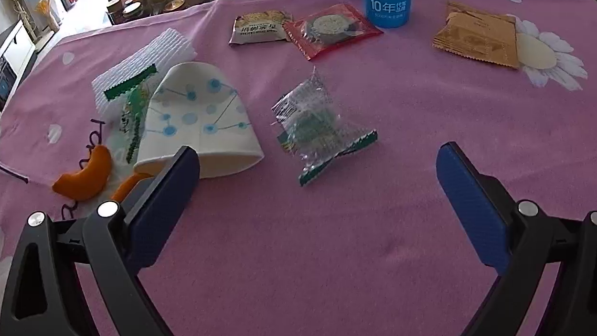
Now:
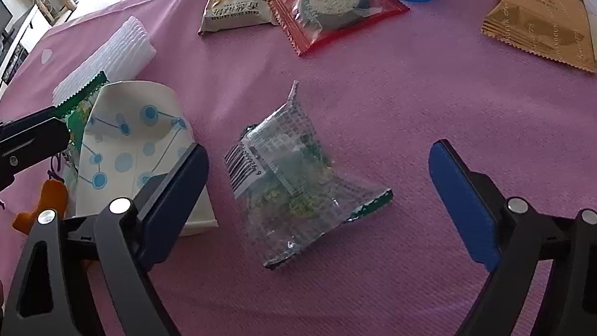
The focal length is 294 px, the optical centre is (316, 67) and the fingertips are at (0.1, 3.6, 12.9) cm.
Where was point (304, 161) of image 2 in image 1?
[326, 106]
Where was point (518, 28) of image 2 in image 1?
[459, 42]
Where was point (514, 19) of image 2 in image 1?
[455, 36]
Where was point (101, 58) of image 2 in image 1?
[145, 56]
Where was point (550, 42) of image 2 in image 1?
[483, 50]
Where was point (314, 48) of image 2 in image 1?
[318, 55]
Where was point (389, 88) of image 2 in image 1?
[371, 78]
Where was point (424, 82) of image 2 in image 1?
[394, 75]
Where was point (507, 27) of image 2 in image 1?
[450, 41]
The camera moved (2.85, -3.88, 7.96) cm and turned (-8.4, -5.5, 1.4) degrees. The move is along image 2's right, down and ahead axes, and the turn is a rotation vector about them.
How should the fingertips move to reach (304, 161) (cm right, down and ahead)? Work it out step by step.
In image 1: (326, 106)
Lens distortion: small
Corrected for the turn = (326, 106) rotated by (8.4, 5.5, -1.4) degrees = (355, 62)
Shift in y = 62 - 161 = -99 px
Pixels from centre = 62 - 67 = -5 px
Depth = (focal length * move down - pixels from centre * move ahead) / shift = (294 * (-3.88) - (-5) * 7.96) / (-99) = (-1140.72 - (-39.8)) / (-99) = -1100.92 / (-99) = 11.1 cm
Right of the camera: about -0.5 cm
Down from the camera: about 3.7 cm
From the fingertips = (right, down, depth) - fingertips = (-0.5, 3.7, 11.1) - (0.1, 3.6, 12.9) = (-0.6, 0.1, -1.8) cm
Between the fingers? yes
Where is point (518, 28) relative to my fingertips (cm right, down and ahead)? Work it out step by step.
In image 1: (459, 42)
Lens distortion: large, but it has little effect on this depth
Corrected for the turn = (459, 42) rotated by (8.4, 5.5, -1.4) degrees = (499, -9)
Shift in y = -9 - 28 = -37 px
Pixels from centre = -9 - 67 = -76 px
Depth = (focal length * move down - pixels from centre * move ahead) / shift = (294 * (-3.88) - (-76) * 7.96) / (-37) = (-1140.72 - (-604.96)) / (-37) = -535.76 / (-37) = 14.5 cm
Right of the camera: about 12.1 cm
Down from the camera: about -2.4 cm
From the fingertips = (right, down, depth) - fingertips = (12.1, -2.4, 14.5) - (0.1, 3.6, 12.9) = (12.0, -6.0, 1.6) cm
Between the fingers? no
